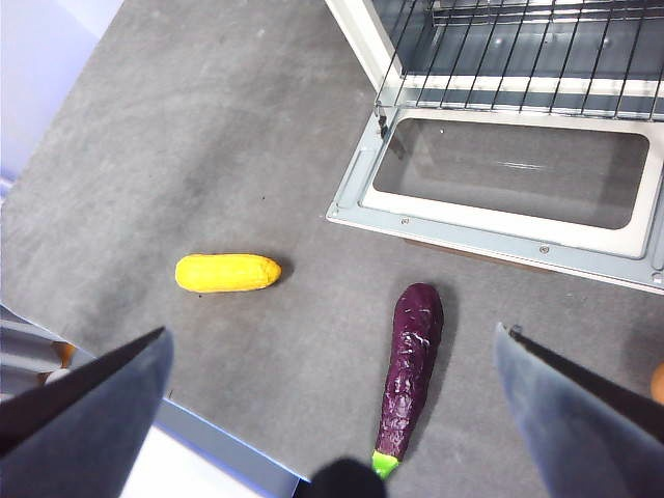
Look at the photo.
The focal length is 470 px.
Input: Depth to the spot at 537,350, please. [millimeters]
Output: 115 mm
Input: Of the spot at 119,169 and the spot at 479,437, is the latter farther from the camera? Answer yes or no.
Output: no
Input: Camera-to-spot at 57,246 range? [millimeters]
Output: 709 mm
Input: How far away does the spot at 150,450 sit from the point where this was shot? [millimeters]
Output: 504 mm
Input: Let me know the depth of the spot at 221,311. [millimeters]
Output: 533 mm
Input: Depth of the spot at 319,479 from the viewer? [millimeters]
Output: 87 mm
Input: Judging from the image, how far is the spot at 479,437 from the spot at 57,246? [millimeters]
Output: 651 mm
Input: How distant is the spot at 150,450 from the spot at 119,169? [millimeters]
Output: 419 mm
